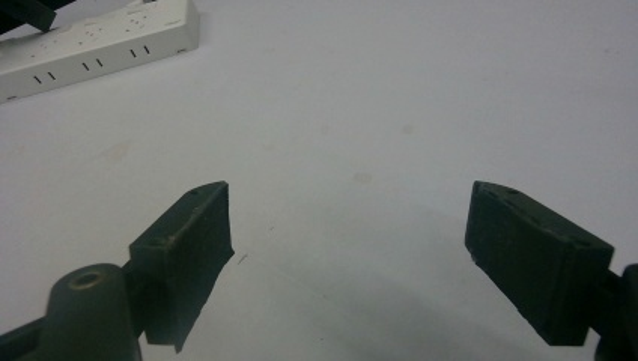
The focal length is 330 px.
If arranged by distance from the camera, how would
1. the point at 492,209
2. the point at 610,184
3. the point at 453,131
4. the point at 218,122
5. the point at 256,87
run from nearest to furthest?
the point at 492,209, the point at 610,184, the point at 453,131, the point at 218,122, the point at 256,87

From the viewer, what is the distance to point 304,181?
17.4 cm

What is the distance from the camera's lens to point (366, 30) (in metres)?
0.28

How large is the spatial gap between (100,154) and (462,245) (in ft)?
0.76

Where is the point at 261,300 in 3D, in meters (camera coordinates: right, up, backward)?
(-0.023, -0.049, -0.134)

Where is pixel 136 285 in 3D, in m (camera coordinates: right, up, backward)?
(-0.036, -0.021, -0.065)

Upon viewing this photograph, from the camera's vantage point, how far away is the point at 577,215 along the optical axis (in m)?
0.13

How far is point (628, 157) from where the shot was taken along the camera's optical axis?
0.15 meters

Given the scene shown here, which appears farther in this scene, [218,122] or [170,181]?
[218,122]

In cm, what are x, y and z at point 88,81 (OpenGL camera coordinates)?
(-21.9, 9.3, -30.8)

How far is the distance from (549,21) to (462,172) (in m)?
0.17

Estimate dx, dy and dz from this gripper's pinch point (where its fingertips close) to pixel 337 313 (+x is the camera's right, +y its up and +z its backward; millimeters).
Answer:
(-1, -45, -13)

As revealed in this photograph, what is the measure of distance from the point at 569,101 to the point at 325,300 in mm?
171

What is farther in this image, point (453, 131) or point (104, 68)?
point (104, 68)

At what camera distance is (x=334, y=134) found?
0.19 m

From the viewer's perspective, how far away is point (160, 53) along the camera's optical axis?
309 millimetres

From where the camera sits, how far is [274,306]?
131 millimetres

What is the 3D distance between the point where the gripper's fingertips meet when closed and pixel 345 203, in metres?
0.05

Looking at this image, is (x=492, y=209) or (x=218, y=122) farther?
(x=218, y=122)

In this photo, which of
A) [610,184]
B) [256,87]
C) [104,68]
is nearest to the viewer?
[610,184]

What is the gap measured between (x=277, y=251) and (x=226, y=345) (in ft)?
0.14

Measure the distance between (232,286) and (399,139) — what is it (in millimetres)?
115

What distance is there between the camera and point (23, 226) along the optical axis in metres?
0.19

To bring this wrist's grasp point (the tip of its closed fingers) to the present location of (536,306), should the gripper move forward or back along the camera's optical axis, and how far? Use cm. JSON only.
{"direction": "back", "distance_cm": 4.1}

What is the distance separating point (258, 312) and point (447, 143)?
125mm

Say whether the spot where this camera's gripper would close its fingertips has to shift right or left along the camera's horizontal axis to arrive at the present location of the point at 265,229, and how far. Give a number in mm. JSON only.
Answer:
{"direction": "left", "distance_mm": 34}

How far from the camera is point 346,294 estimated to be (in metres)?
0.13
